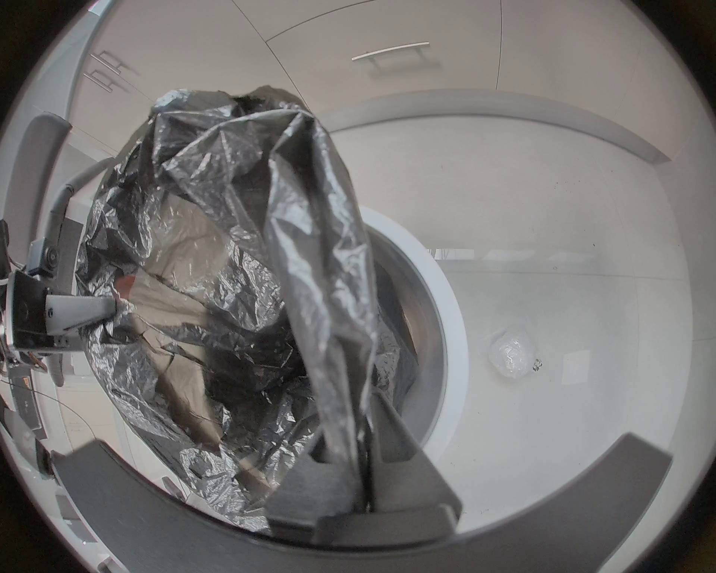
- Tell me how far into the scene the spot at pixel 427,227 sits, measured from the camera.
- ~14.1 in
- whether the spot at pixel 479,377 is farther from the viewer than the spot at pixel 505,132
- nope
- depth from camera for the spot at pixel 508,154
- ~12.8 in
- Along the viewing direction, how far away is the spot at pixel 479,442?
- ~9.7 in
